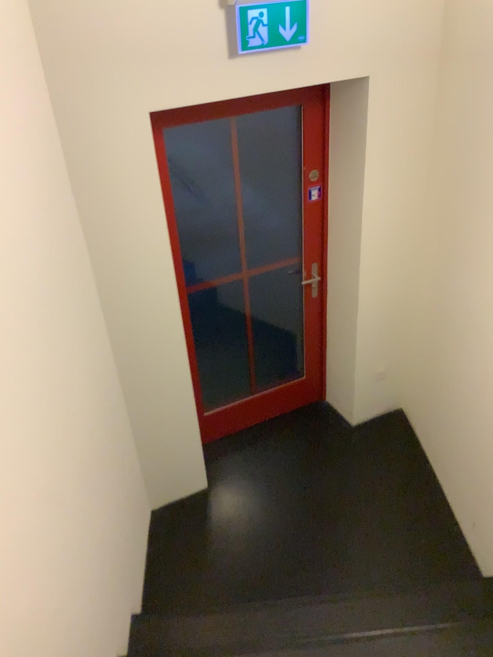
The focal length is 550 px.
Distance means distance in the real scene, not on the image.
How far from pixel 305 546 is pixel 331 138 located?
2114 mm

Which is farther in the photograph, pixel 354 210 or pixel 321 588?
pixel 354 210

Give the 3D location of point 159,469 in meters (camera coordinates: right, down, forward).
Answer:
(-0.47, 0.81, 3.00)

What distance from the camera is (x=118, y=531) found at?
2354 mm

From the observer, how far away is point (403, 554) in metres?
2.77

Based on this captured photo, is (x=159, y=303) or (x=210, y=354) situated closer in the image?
(x=159, y=303)

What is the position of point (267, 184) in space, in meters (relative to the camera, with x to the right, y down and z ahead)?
(0.16, -0.98, 3.96)

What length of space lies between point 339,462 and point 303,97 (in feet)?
6.80

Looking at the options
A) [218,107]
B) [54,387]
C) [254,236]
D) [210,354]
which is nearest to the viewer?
[54,387]

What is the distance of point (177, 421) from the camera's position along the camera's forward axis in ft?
9.50

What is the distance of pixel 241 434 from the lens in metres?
3.60

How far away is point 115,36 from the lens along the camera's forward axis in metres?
1.95

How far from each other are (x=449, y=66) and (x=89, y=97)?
5.08ft

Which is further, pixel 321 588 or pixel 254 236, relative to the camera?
pixel 254 236

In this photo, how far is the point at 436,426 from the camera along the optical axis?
120 inches

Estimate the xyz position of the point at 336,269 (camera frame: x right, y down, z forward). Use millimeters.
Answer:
(532, -303, 3223)

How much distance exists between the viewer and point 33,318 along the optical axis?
156 cm

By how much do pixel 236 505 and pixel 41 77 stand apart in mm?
2337

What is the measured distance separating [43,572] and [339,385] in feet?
8.05

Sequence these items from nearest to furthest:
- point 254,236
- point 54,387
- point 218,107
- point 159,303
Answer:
point 54,387, point 218,107, point 159,303, point 254,236

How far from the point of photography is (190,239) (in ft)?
13.9

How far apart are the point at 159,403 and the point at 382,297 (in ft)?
4.62

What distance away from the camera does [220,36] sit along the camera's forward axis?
2.10 m
